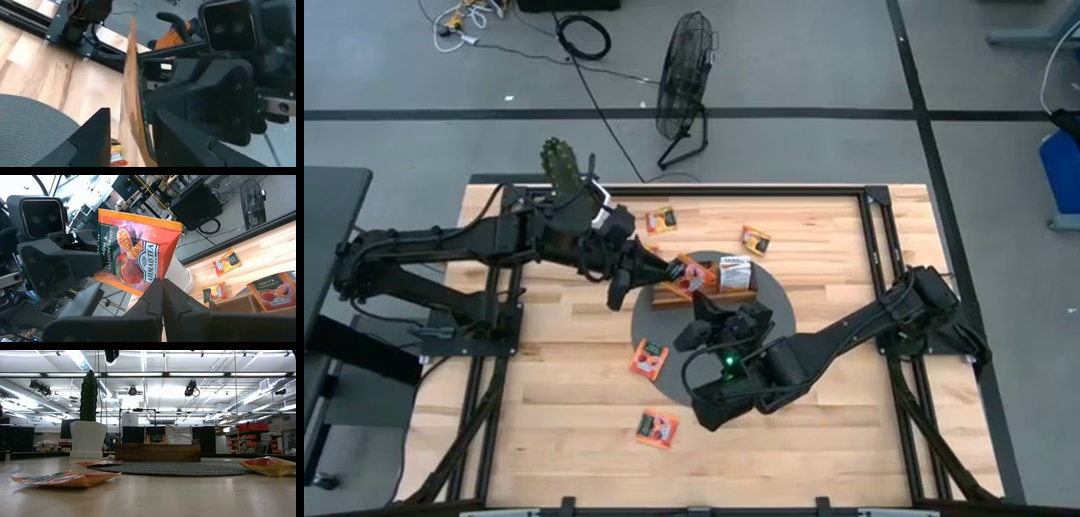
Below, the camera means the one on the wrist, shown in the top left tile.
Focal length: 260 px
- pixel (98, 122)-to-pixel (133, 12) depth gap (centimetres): 294.1
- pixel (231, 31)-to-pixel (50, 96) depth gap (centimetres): 29.5
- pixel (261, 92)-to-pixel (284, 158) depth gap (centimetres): 243.8
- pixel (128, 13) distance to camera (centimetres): 293.9
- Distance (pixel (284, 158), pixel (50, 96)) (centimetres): 265.9
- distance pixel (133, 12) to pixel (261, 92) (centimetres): 297.3
